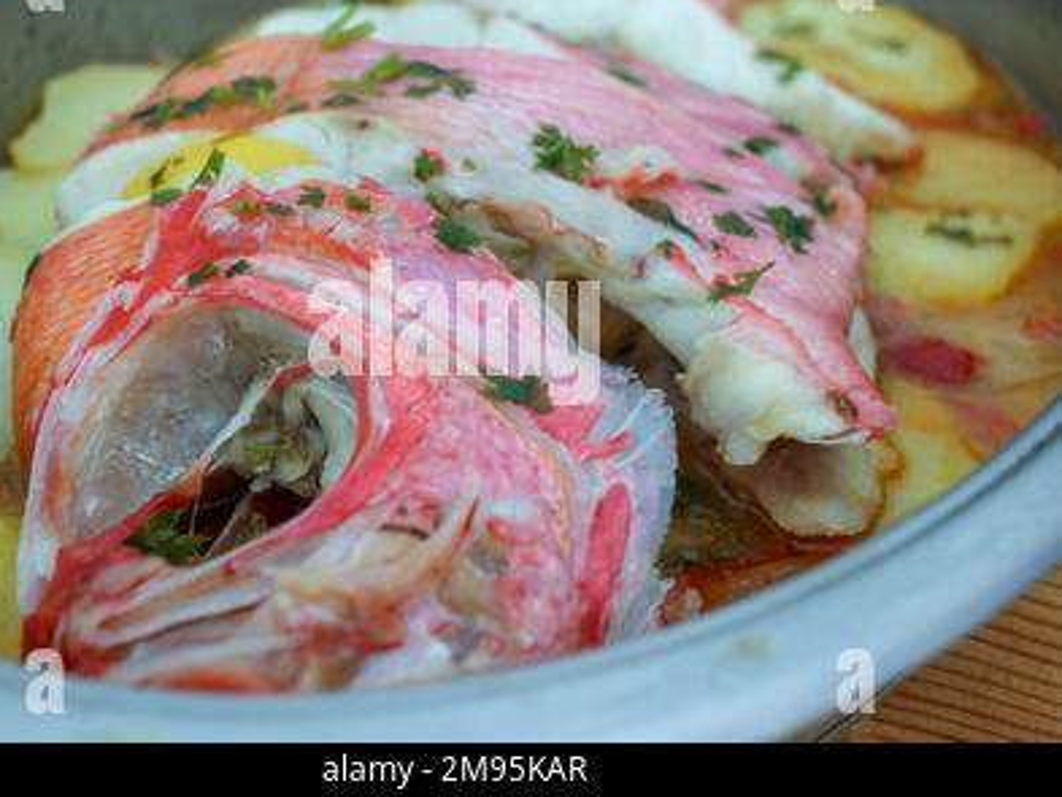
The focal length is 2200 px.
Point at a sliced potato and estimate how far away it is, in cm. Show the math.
Position in the image: (868, 49)
Edges: (744, 9), (979, 87)
Span in the image = sqrt((979 - 744)^2 + (87 - 9)^2) = 248 px
True span ≈ 6.0 cm
Depth = focal length * true span / span in the image = 2200 * 6.0 / 248 = 53.2 cm
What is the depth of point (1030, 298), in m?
0.446
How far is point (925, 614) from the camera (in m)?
0.312
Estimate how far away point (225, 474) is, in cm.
35.1
